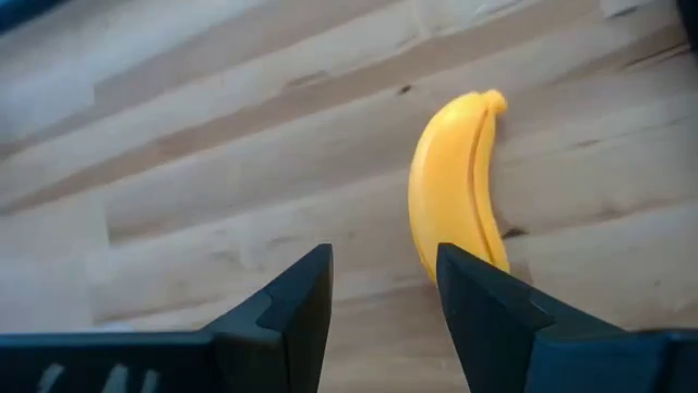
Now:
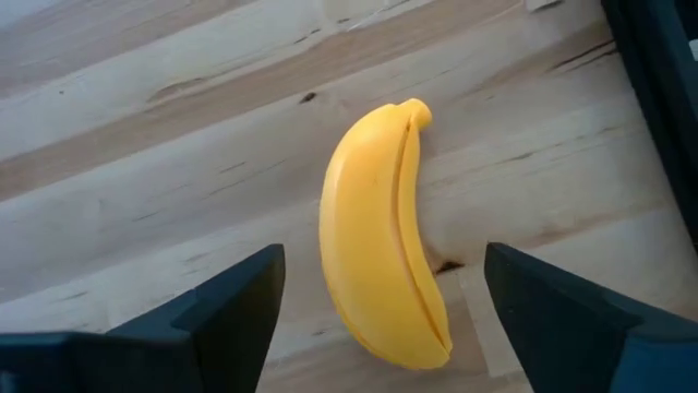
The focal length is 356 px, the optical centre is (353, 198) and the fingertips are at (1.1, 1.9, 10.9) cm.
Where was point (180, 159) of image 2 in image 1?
[301, 134]
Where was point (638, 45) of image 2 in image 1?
out of view
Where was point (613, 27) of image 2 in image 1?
[688, 30]
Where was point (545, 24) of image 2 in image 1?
[621, 27]
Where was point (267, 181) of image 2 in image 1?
[368, 153]
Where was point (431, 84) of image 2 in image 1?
[510, 79]
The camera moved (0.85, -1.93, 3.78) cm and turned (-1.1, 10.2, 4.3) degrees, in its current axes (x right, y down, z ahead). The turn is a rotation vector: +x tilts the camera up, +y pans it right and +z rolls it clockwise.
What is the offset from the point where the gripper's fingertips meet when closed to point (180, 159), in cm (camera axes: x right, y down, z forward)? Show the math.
Same point in image 1: (301, 134)
Lens distortion: small
With the camera's turn undone = (301, 134) rotated by (1.1, -10.2, -4.3) degrees = (228, 131)
Disparity in x = 228 - 180 = 48 px
Pixels from centre = 228 - 353 = -125 px
Depth = (focal length · move right - pixels from centre · move ahead) / disparity = (356 · 0.85 - (-125) · 3.78) / 48 = (302.6 - (-472.5)) / 48 = 775.1 / 48 = 16.1 cm
Right of the camera = (x - centre x) · depth / focal length = (180 - 353) · 16.1 / 356 = -7.8 cm
Down from the camera = (y - centre y) · depth / focal length = (159 - 198) · 16.1 / 356 = -1.8 cm
Offset = (right, down, depth) - fingertips = (-7.8, -1.8, 16.1) - (1.1, 1.9, 10.9) = (-8.9, -3.7, 5.2) cm
Would the fingertips close on that exact spot? no
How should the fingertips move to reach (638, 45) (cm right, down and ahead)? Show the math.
Same point in image 1: out of view, so can't triangulate
Depth ≈ 13.4 cm
Right of the camera ≈ 10.9 cm
Down from the camera ≈ -5.8 cm
Offset = (right, down, depth) - fingertips = (10.9, -5.8, 13.4) - (1.1, 1.9, 10.9) = (9.8, -7.7, 2.5) cm
Would the fingertips close on that exact spot? no
